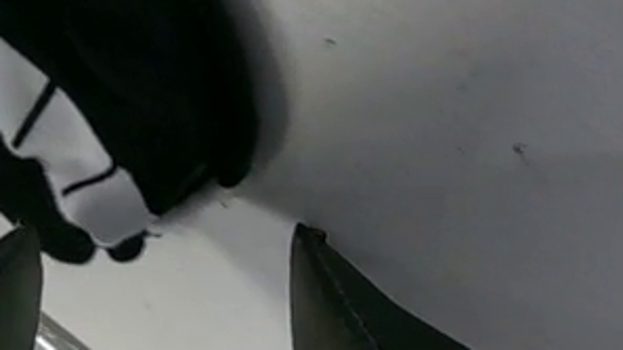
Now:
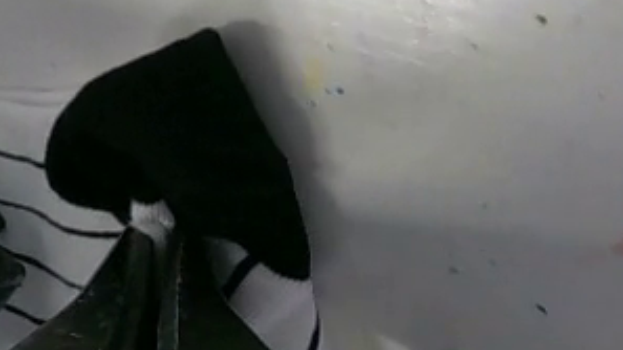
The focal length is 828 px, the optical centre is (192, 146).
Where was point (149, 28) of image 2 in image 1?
out of view
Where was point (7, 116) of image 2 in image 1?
out of view
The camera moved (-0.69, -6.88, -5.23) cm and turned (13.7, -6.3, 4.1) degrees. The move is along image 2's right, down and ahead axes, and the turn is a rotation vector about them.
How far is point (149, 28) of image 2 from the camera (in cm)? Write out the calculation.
In image 1: out of view, so can't triangulate
Estimated depth ≈ 14.1 cm
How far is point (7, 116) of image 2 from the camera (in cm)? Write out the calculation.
In image 1: out of view, so can't triangulate
Estimated depth ≈ 18.1 cm
